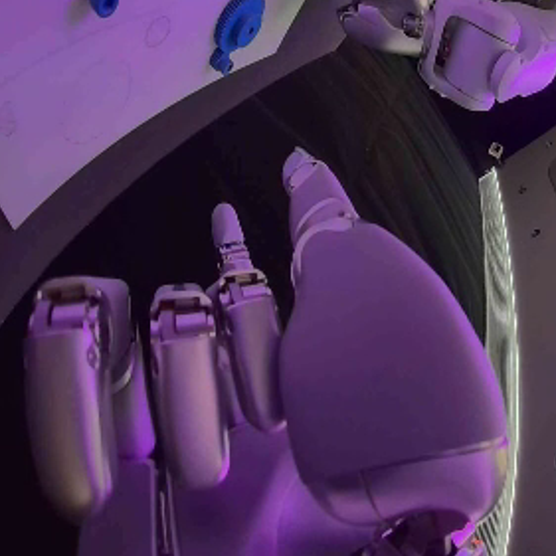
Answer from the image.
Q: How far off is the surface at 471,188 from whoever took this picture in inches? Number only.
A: 85.8
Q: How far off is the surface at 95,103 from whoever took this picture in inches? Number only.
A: 6.3
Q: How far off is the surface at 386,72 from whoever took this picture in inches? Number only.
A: 57.2
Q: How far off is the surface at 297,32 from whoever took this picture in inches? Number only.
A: 15.5
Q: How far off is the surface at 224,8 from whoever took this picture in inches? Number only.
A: 7.7
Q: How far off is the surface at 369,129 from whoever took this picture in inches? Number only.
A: 43.7
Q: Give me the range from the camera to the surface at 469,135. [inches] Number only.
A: 88.9
